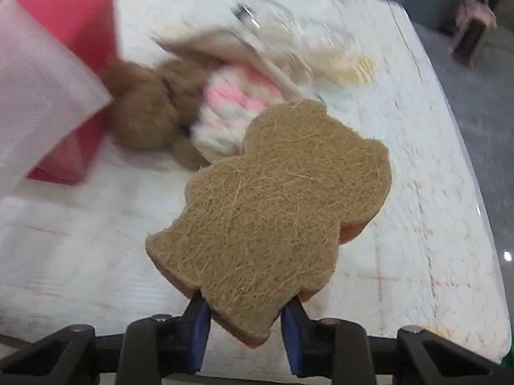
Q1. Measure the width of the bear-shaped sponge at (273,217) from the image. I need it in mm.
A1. About 61 mm.

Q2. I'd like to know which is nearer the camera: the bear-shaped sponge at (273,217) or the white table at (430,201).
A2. The bear-shaped sponge.

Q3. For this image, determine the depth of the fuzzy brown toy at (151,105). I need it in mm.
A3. About 271 mm.

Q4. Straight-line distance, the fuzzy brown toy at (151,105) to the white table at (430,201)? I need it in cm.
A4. About 25.0 cm.

